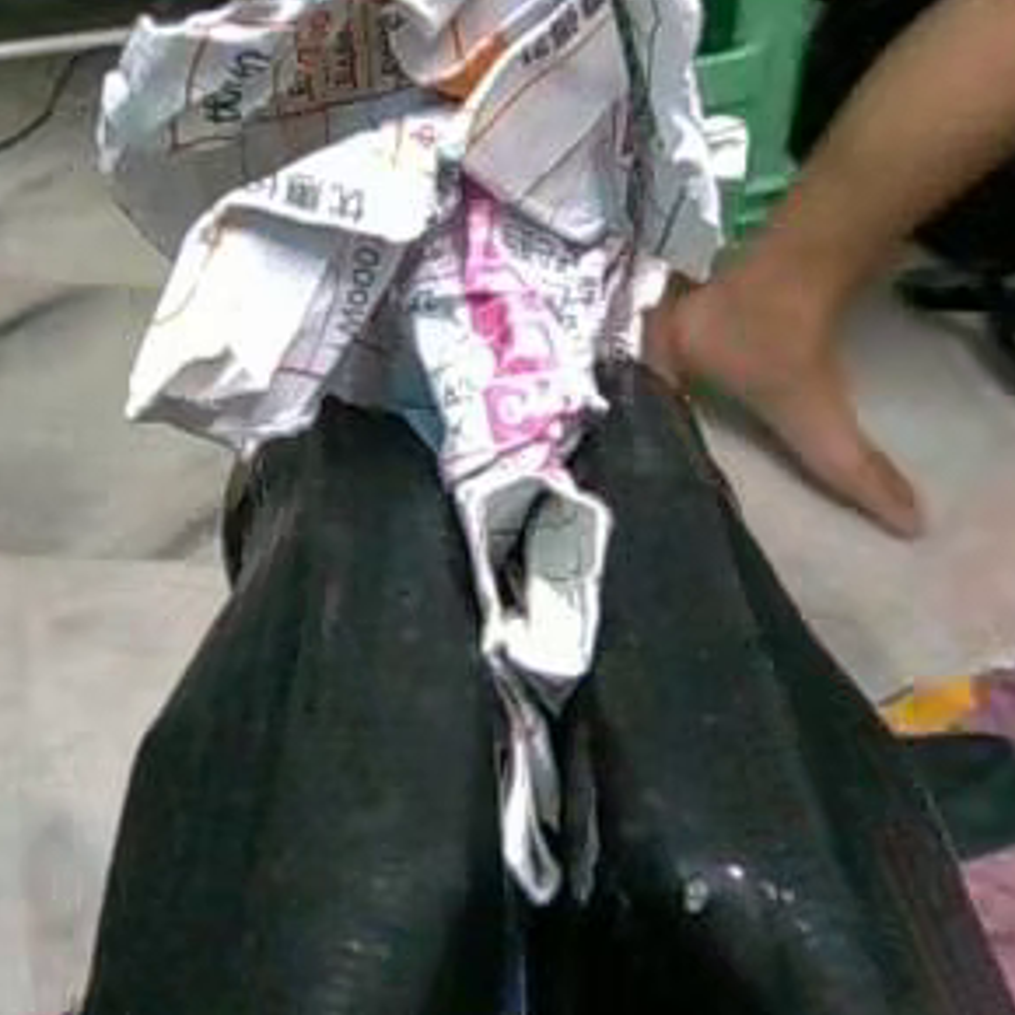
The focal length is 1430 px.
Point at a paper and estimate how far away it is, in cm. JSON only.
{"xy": [428, 166], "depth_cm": 7.9}
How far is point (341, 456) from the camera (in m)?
0.075
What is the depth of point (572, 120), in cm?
8.5
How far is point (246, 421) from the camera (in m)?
0.078
